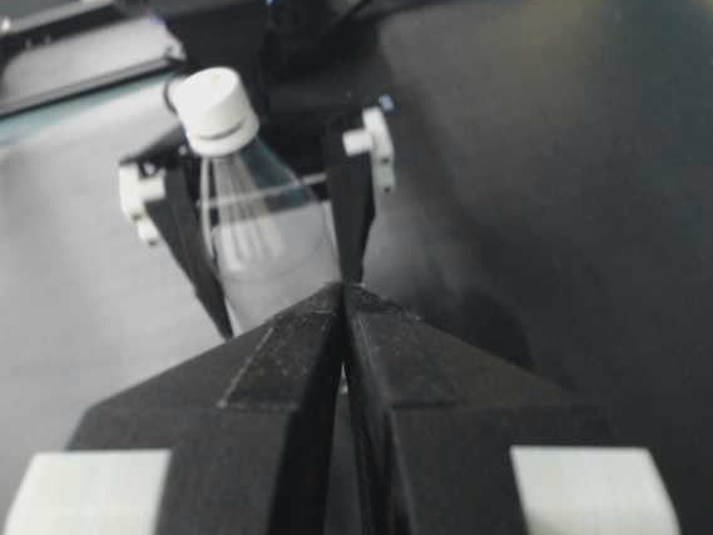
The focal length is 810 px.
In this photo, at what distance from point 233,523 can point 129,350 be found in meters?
0.402

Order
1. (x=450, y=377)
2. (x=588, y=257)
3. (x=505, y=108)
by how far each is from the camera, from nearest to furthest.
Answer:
(x=450, y=377)
(x=588, y=257)
(x=505, y=108)

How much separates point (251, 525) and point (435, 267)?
379mm

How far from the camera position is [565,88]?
1.753 ft

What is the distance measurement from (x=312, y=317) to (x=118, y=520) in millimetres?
59

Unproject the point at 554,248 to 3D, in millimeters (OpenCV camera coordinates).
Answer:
(106, -10, 441)

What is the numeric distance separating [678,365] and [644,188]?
4.74 inches

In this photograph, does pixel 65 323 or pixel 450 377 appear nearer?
pixel 450 377

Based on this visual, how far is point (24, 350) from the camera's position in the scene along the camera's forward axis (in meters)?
0.477

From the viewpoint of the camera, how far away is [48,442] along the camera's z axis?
0.427 metres

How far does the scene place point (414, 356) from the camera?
0.349 ft

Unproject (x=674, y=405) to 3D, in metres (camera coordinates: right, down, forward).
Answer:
(0.142, 0.061, 0.365)

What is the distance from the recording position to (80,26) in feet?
2.366

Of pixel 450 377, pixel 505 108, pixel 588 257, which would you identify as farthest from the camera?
pixel 505 108

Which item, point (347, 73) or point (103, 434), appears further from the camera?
point (347, 73)

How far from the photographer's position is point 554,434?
82 millimetres

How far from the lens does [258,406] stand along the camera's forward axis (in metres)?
0.090

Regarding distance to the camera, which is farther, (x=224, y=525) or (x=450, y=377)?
(x=450, y=377)

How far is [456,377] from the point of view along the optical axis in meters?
0.098

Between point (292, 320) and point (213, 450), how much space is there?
4.7 cm

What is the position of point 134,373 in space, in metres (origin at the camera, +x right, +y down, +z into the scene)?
(-0.122, 0.059, 0.446)

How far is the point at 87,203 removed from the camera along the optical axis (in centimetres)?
56.1

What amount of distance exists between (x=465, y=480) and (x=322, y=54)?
57.3 cm
